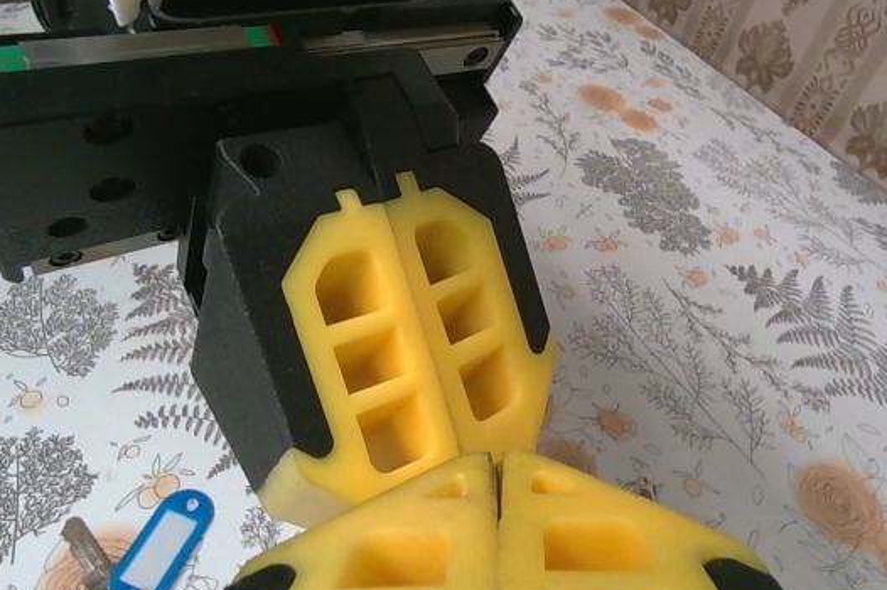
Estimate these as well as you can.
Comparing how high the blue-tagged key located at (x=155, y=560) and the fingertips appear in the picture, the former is lower.
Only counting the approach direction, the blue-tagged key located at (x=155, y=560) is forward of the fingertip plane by 113 mm.
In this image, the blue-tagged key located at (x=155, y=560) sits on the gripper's left.
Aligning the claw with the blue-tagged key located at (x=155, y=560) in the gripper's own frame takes 133 mm left and 156 mm down.
